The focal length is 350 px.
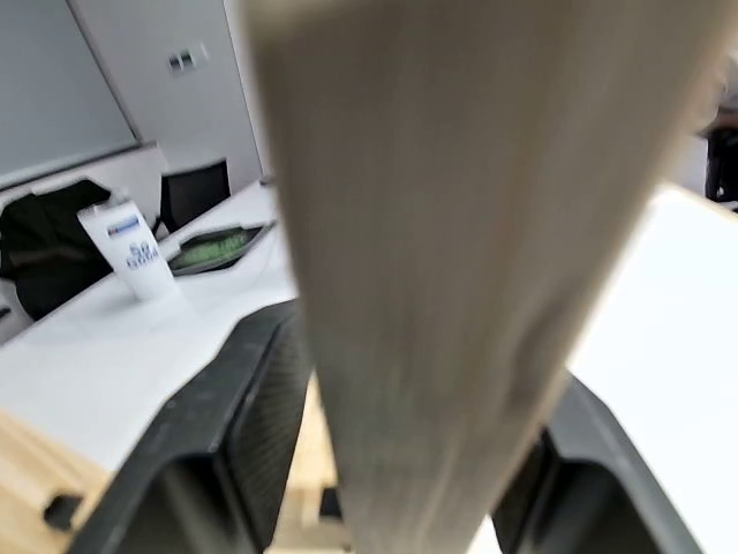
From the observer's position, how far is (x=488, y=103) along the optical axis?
0.034 m

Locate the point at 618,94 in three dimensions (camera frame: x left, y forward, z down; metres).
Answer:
(-0.023, 0.034, -0.019)

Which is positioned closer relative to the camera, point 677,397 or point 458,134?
point 458,134

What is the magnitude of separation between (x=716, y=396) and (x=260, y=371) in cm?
32.0

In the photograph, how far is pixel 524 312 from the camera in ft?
0.153

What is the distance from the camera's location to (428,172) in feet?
0.124

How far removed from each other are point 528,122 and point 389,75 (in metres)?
0.017

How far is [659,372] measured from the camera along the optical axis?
27.0 centimetres

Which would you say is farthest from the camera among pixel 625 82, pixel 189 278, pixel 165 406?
pixel 189 278

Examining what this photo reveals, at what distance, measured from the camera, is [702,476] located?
202mm

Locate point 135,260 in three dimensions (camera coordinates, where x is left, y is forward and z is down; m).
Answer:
(0.409, 0.596, -0.055)

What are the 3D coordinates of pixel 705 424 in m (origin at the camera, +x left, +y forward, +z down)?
(-0.216, 0.227, 0.086)

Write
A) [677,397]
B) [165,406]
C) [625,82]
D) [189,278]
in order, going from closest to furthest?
[625,82] < [165,406] < [677,397] < [189,278]

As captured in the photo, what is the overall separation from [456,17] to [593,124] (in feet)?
0.055

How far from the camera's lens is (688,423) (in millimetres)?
231

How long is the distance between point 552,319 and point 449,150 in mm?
26

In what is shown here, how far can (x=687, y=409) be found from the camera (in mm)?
239

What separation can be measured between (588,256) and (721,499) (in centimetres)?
25.4

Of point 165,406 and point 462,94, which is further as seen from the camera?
point 165,406

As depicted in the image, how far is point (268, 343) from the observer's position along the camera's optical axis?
0.215 feet

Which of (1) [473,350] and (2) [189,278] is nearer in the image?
(1) [473,350]

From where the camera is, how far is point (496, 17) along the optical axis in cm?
3.3
